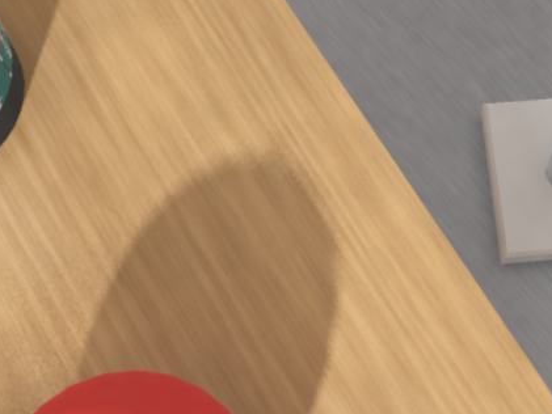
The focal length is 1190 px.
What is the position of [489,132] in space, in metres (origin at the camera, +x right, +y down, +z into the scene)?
(0.116, -0.040, 0.639)

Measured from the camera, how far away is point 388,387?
1.129 ft

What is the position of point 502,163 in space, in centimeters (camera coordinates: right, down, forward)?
(12.2, -2.4, 63.2)

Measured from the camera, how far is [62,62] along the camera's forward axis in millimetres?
386

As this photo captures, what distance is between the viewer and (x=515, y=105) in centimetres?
64.3

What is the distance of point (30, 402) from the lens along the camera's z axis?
13.75 inches

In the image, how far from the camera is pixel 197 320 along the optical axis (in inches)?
13.96

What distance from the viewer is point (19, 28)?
0.391 metres

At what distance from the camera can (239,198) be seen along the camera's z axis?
0.367 m

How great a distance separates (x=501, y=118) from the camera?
2.101 feet

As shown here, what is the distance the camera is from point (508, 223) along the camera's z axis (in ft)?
2.034

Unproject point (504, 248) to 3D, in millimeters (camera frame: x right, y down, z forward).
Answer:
(120, 22, 617)
